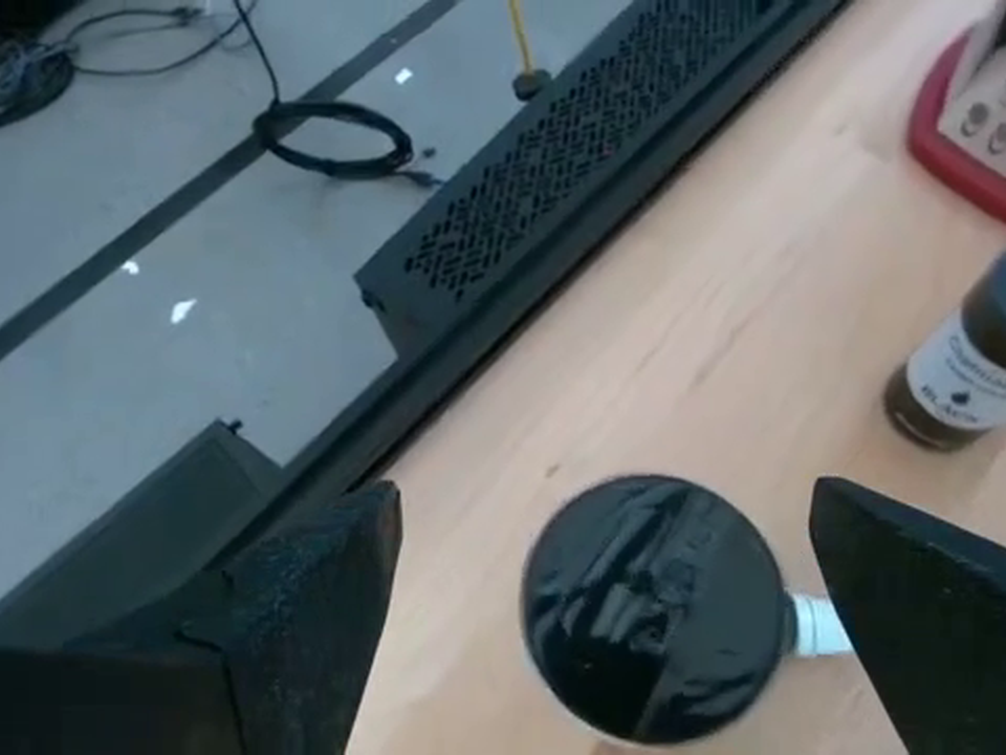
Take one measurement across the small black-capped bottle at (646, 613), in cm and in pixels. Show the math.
Real size ≈ 4.3 cm
Opposite edges: (544, 677), (763, 542)
Size in the image = √((763 − 544)² + (677 − 542)²) = 257 px
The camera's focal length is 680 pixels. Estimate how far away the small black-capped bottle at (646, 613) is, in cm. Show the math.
Distance from the camera = focal length × real size ÷ size in the image = 680 × 4.3 ÷ 257 = 11.4 cm
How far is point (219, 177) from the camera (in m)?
1.437
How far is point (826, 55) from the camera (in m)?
0.316
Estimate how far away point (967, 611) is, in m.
0.073
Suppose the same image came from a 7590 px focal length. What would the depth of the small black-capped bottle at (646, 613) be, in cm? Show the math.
Distance from the camera = focal length × real size ÷ size in the image = 7590 × 4.3 ÷ 257 = 127.0 cm
